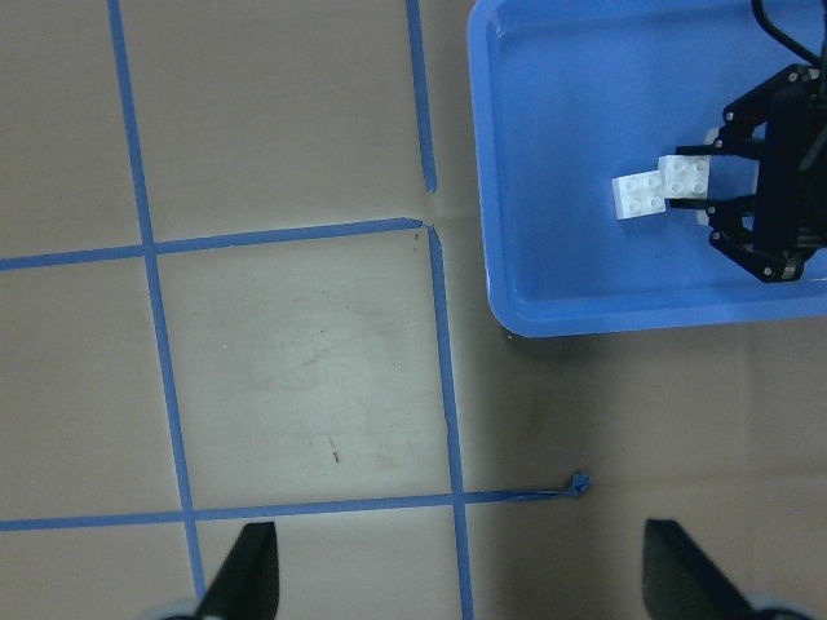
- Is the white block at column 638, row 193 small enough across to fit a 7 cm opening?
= yes
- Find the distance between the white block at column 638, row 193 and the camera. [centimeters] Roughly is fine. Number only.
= 46
